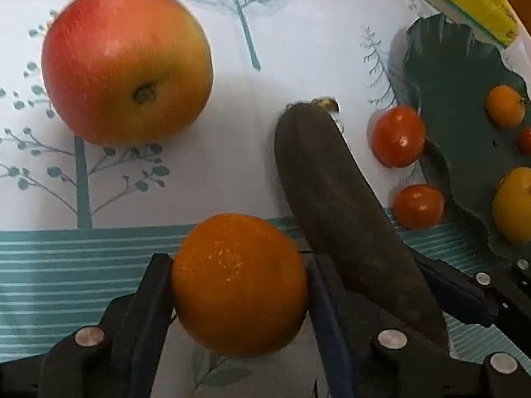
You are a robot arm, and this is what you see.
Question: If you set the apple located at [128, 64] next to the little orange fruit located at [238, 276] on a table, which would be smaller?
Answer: The little orange fruit

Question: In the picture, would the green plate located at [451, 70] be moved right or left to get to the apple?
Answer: Left

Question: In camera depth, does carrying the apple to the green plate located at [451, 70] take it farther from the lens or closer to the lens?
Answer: Farther

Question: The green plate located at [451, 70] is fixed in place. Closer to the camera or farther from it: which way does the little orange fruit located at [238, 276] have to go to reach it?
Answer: Farther

